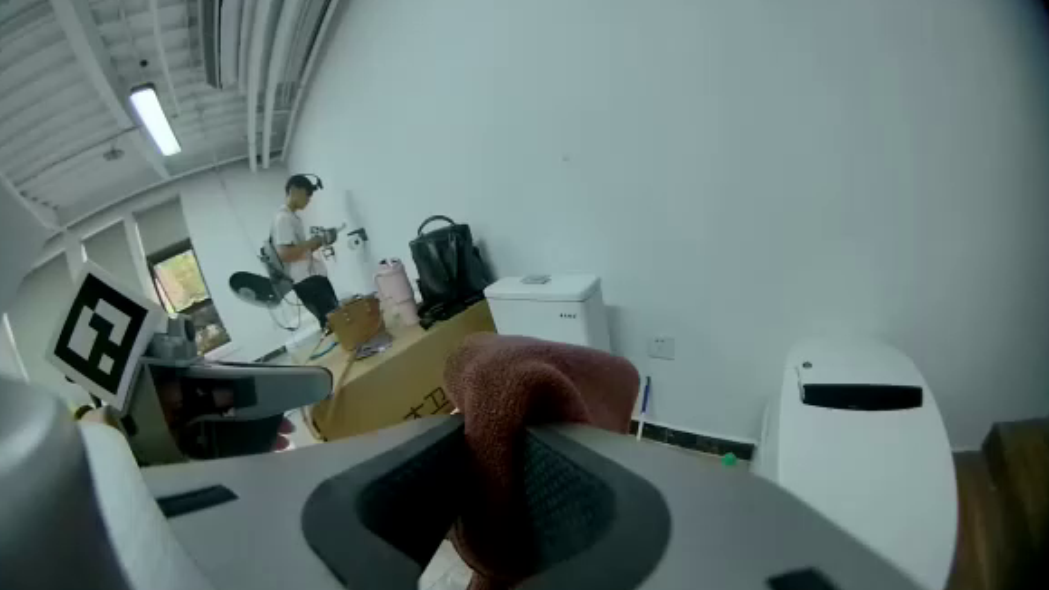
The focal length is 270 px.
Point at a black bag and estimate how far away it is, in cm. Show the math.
Position in the image: (451, 270)
Edge pixels: (416, 266), (478, 252)
Span in pixels = sqrt((478 - 416)^2 + (266 - 252)^2) = 64 px
Real span ≈ 24.0 cm
Distance from the camera = focal length * real span / span in pixels = 270 * 24.0 / 64 = 101.2 cm
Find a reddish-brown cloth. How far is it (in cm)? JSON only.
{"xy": [507, 384], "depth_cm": 9.6}
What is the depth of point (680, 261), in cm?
63.8
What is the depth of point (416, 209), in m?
1.366
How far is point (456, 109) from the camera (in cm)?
96.2
